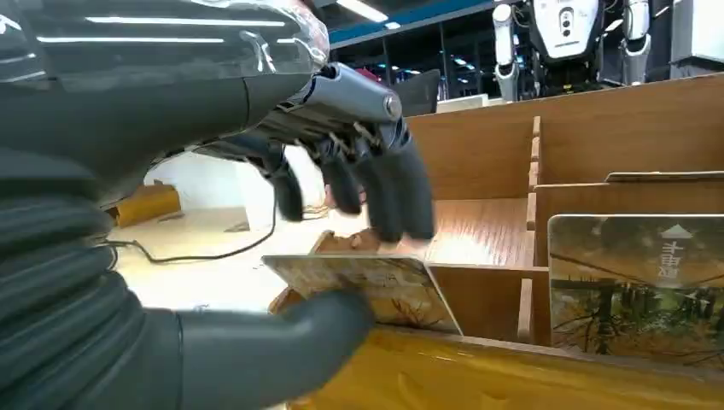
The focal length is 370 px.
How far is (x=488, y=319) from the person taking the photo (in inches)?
5.83

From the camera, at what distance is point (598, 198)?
162 millimetres

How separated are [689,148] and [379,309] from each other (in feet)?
0.67

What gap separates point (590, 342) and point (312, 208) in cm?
55.8

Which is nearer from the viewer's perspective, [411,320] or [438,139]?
[411,320]

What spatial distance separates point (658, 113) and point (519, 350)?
0.571 feet

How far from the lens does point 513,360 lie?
0.376 ft

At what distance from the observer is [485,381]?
121 millimetres

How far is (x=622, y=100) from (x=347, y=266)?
0.636 ft

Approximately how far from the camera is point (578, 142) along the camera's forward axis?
0.22m

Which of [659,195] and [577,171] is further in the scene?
[577,171]

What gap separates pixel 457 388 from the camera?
127 millimetres

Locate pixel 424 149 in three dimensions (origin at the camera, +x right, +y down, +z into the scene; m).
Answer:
(0.041, -0.042, 0.264)

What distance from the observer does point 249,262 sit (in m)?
0.45

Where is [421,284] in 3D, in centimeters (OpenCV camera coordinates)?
(1.6, 2.3, 10.8)

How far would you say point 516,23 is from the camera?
172.9 centimetres

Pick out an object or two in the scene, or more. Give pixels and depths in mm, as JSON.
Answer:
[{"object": "picture card", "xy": [367, 282], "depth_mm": 116}]
